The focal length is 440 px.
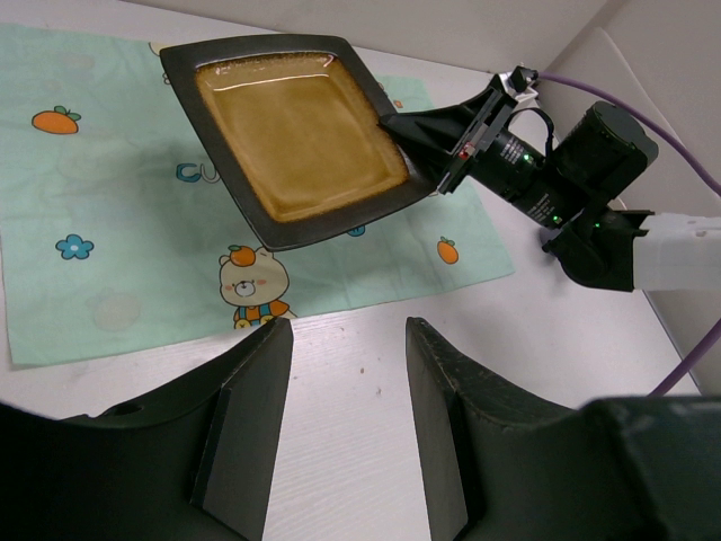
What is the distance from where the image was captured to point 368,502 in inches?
15.24

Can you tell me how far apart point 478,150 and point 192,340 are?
30.7 cm

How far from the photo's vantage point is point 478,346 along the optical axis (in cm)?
52.3

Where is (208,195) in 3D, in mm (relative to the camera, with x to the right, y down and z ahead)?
(-158, -83, 448)

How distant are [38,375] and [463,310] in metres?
0.42

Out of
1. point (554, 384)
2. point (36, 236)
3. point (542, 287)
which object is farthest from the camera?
point (542, 287)

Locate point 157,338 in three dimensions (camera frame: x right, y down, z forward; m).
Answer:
(-0.173, 0.052, 0.367)

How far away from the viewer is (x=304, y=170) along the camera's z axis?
0.38 m

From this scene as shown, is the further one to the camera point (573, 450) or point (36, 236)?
point (36, 236)

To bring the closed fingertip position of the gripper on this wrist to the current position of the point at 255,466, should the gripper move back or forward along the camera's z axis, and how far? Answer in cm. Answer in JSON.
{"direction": "back", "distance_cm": 4.9}

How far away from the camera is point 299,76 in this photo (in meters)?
0.42

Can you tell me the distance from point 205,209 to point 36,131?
16.0cm

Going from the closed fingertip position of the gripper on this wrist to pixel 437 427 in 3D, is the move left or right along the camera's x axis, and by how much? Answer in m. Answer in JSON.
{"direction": "right", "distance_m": 0.020}

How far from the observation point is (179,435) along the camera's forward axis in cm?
6.1

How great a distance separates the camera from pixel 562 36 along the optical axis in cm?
82.0

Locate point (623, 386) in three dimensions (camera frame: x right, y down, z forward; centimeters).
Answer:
(36.4, 15.3, 61.1)

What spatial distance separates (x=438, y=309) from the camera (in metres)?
0.52

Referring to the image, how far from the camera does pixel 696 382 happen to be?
2.389ft

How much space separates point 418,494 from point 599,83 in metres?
0.81

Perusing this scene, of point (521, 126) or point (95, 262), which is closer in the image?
point (95, 262)

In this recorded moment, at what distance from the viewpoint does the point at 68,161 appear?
0.40 m

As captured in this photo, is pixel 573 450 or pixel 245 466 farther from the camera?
pixel 245 466

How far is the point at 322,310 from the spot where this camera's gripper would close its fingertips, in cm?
30.2

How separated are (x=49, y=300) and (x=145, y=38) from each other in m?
0.33

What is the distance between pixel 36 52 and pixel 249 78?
0.760ft

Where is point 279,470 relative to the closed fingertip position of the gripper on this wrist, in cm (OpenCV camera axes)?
(-6.4, 14.5, 21.6)

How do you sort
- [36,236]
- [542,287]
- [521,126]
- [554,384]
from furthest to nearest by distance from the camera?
[521,126], [542,287], [554,384], [36,236]
